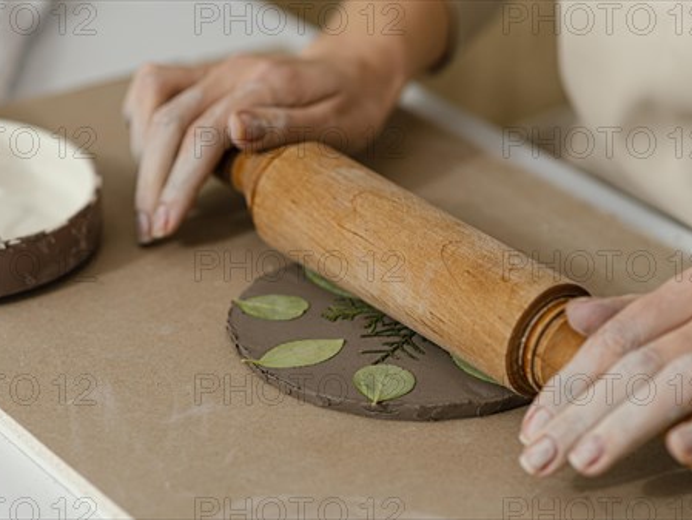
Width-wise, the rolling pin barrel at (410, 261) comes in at sixty millimetres.
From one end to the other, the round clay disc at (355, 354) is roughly one hundred sixty-one millimetres.
